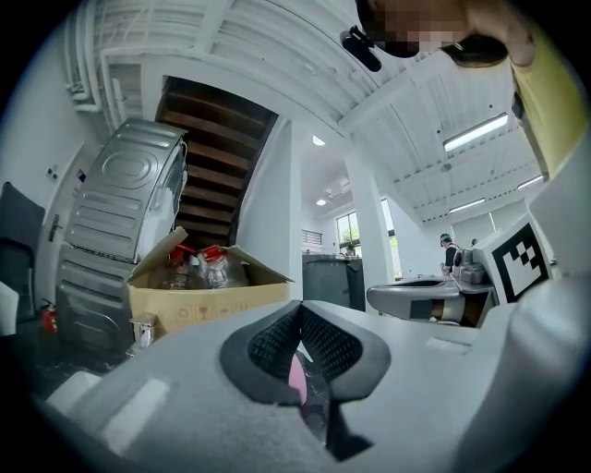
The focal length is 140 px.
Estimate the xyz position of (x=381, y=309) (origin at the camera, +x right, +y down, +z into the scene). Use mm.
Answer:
(99, 88, 136)

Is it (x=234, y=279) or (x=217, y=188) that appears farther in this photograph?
(x=217, y=188)

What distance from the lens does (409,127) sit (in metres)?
1.290

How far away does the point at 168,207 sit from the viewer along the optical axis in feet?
2.167

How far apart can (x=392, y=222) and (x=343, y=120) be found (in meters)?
5.799

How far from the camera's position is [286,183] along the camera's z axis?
1.025 m

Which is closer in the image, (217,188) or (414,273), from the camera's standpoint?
(217,188)

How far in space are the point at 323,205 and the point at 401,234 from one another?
12.594 ft

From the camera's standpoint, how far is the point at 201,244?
2.001 m

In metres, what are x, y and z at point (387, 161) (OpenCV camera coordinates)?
(1.536, -1.247, 1.968)

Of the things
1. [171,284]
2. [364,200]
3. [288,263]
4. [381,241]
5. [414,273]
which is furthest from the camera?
[414,273]

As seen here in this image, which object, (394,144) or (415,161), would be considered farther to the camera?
(415,161)

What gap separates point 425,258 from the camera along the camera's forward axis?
14.068ft

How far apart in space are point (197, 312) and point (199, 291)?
0.064 metres

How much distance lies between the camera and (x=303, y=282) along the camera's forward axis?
1052 mm

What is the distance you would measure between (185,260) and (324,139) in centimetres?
175.8

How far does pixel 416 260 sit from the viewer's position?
14.852 feet

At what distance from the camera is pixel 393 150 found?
173.2 cm

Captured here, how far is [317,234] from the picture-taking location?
21.294 ft

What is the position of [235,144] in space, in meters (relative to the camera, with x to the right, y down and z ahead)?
(-0.695, -1.028, 1.358)

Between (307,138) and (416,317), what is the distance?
186.37 inches

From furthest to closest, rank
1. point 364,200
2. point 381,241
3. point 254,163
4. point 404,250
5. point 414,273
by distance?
point 404,250
point 414,273
point 254,163
point 364,200
point 381,241

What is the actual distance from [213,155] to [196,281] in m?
1.448
